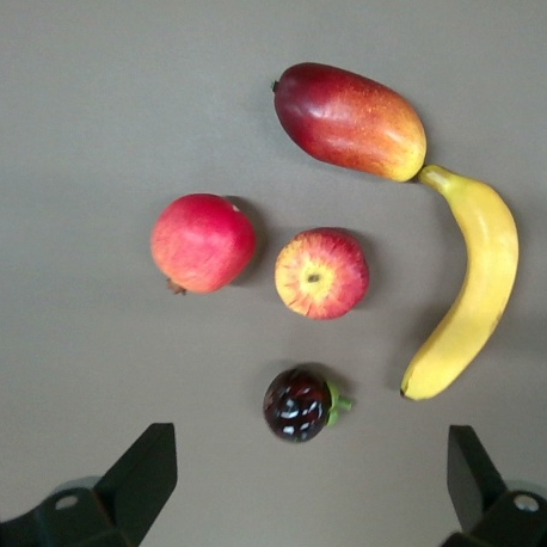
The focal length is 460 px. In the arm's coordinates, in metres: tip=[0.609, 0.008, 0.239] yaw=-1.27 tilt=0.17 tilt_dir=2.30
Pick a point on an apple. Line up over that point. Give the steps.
Apple: at (323, 274)
Where the gripper would land: (372, 301)
Gap right in the picture ≈ -0.030 m
Gap up in the picture ≈ 0.034 m
Picture right, in the arm's axes = (cos(yaw), sin(yaw)) = (cos(-1.27), sin(-1.27)) = (0.296, -0.955)
Picture up, in the arm's axes = (-sin(yaw), cos(yaw)) = (0.955, 0.296)
Move = gap right · picture right + gap up · picture up = -0.030 · (0.296, -0.955) + 0.034 · (0.955, 0.296) = (0.024, 0.039) m
Target = tip + move = (0.609, 0.008) + (0.024, 0.039) = (0.633, 0.047) m
Length of the move = √(0.024² + 0.039²) = 0.046 m
Lined up before the move (within 0.02 m)? 0.046 ≥ 0.02, so no
